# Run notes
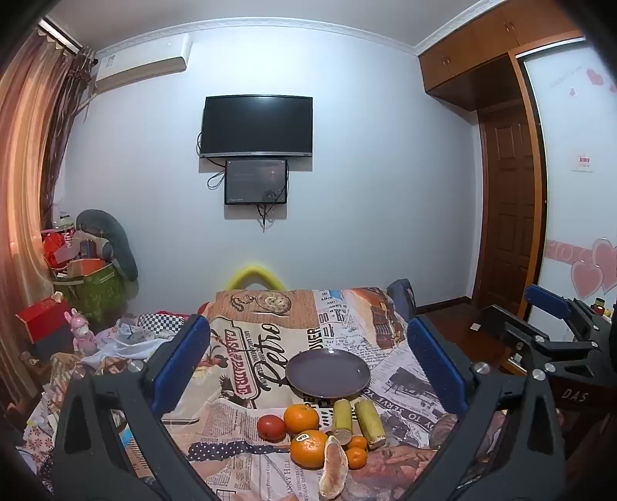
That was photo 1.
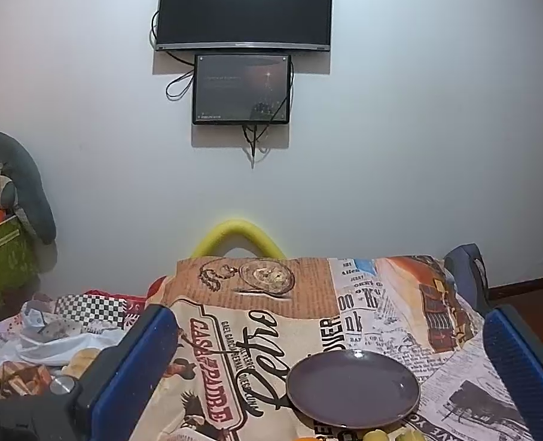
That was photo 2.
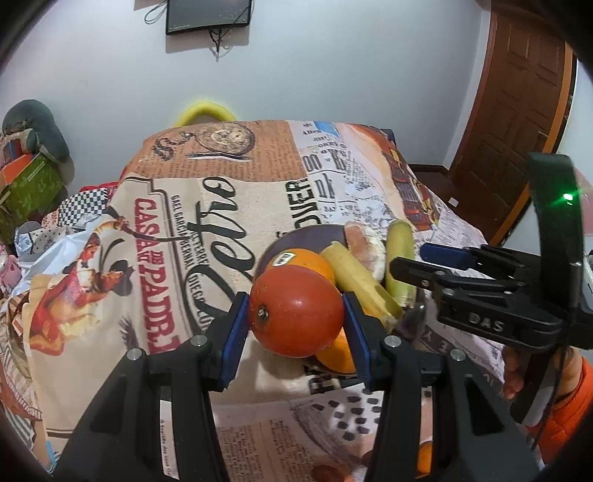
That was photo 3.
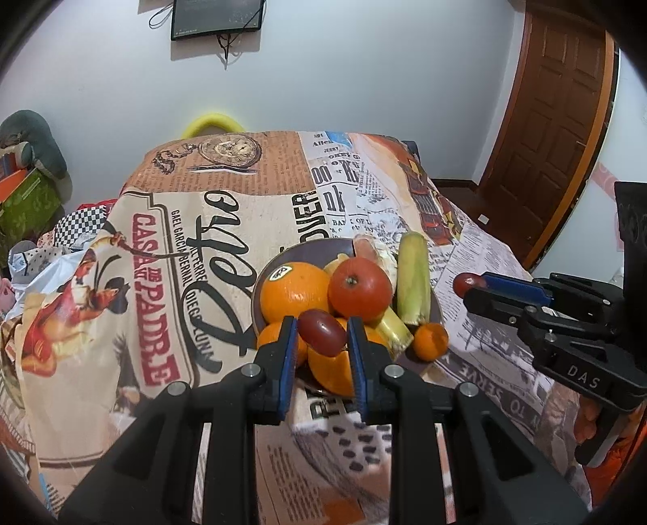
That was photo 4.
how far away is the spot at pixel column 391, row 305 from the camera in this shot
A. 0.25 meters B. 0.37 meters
A
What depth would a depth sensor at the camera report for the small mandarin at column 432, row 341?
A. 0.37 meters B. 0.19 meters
B
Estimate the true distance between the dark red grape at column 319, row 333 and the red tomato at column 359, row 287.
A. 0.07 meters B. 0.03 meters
A
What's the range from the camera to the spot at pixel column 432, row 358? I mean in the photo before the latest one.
0.06 meters
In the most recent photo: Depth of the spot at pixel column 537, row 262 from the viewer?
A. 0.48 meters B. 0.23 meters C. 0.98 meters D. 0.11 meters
C
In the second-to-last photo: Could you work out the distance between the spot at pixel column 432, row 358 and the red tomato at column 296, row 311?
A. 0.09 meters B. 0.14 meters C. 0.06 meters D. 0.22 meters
C
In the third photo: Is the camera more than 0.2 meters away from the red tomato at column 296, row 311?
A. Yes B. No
B
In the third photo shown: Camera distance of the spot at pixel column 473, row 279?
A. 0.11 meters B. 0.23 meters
A
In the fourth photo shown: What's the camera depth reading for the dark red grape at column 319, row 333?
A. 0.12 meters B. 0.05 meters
A
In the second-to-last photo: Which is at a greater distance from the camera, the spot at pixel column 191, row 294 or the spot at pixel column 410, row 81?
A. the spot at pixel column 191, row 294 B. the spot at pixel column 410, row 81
B
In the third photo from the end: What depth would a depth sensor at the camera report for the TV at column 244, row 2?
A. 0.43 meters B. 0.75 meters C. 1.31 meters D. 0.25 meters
C
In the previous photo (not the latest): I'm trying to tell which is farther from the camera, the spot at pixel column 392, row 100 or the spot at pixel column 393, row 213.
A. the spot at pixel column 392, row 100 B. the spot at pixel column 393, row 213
A
